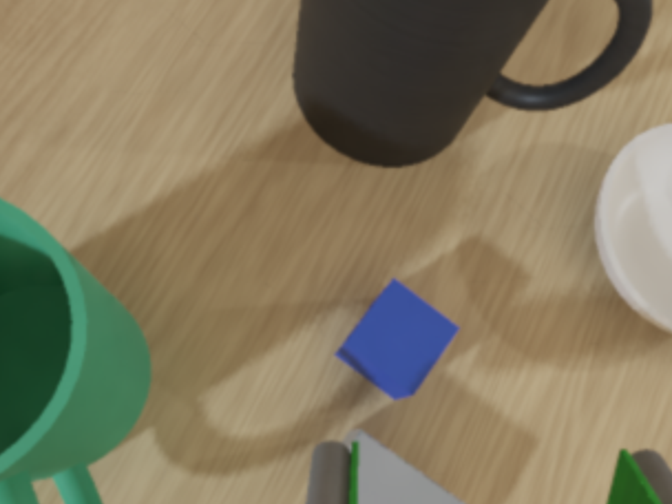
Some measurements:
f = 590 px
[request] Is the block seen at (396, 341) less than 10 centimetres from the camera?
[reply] No
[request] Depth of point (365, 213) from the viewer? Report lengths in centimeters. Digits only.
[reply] 24.3
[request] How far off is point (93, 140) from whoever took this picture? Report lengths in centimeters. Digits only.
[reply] 23.7
